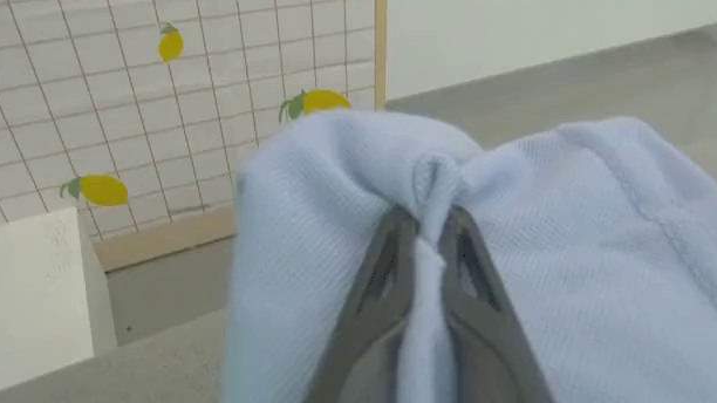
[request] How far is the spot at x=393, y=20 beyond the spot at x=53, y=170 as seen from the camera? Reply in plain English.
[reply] Along the optical axis, the spot at x=393, y=20 is offset behind the spot at x=53, y=170 by 0.296 meters.
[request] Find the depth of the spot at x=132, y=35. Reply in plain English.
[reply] The range from the camera to the spot at x=132, y=35 is 0.717 meters.
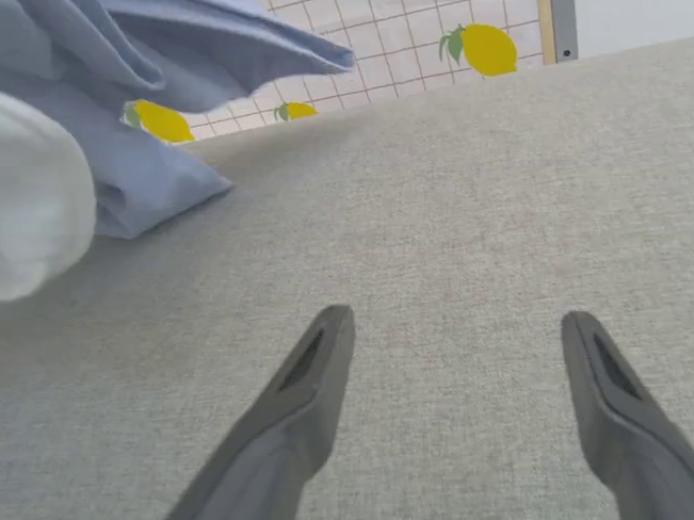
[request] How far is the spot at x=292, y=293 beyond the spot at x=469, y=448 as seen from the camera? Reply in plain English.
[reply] Along the optical axis, the spot at x=292, y=293 is offset behind the spot at x=469, y=448 by 0.082 meters.
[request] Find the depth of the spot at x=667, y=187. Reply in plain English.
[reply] The range from the camera to the spot at x=667, y=187 is 0.211 meters.
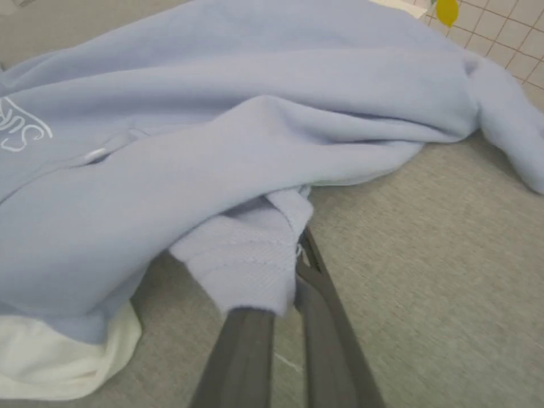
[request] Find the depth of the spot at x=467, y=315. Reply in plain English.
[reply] The range from the camera to the spot at x=467, y=315 is 0.123 meters.
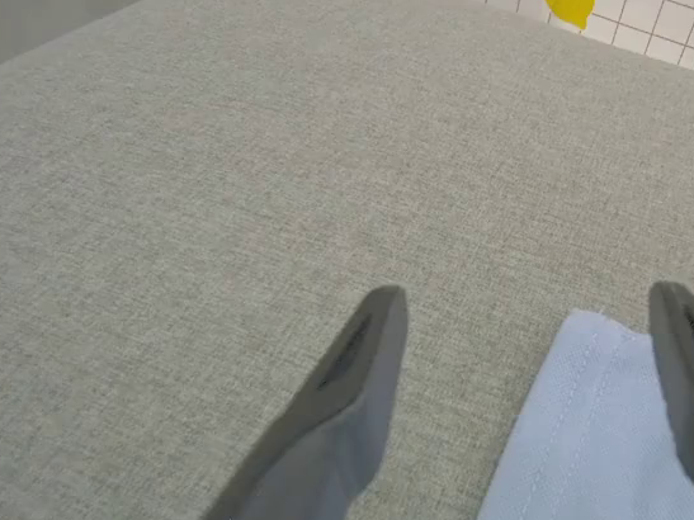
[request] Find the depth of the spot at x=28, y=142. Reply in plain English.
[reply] The range from the camera to the spot at x=28, y=142 is 0.277 meters.
